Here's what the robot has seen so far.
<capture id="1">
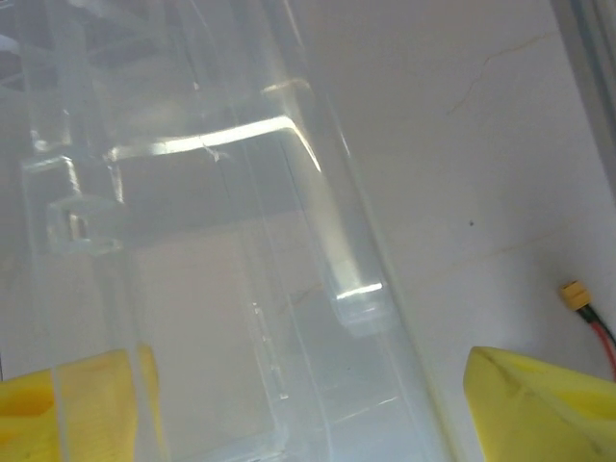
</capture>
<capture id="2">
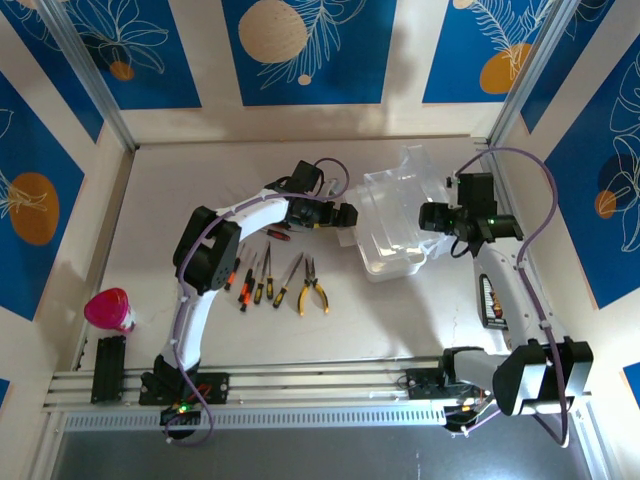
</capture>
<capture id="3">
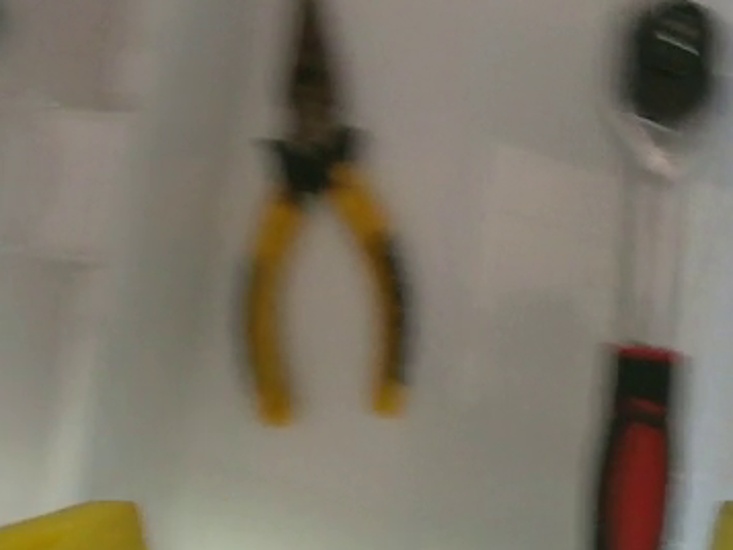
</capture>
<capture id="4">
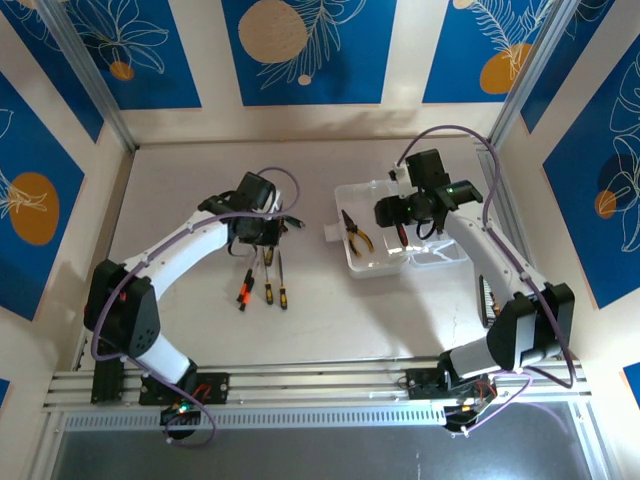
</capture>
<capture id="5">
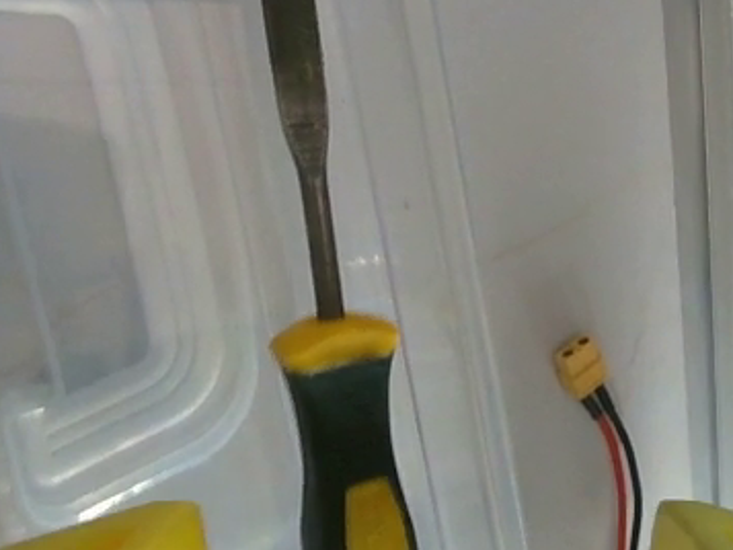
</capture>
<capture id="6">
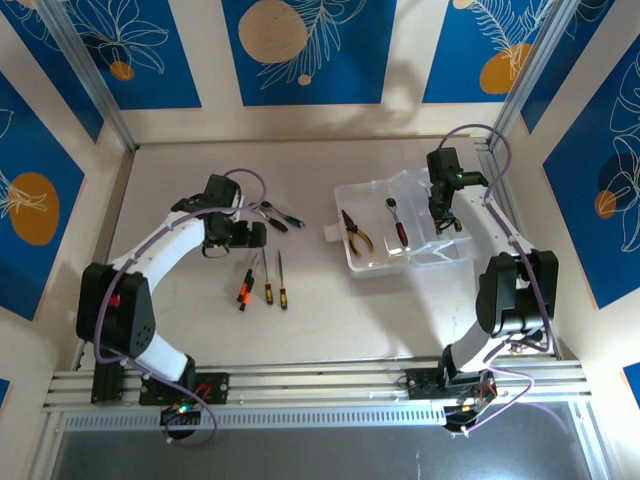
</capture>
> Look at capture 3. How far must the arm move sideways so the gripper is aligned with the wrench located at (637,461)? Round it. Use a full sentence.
The off-center distance of the wrench located at (637,461) from the gripper centerline is 5 centimeters to the right.
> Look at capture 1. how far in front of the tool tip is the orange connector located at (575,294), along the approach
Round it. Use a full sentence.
The forward distance from the fingertips along the gripper's pointing direction to the orange connector located at (575,294) is 15 centimeters.
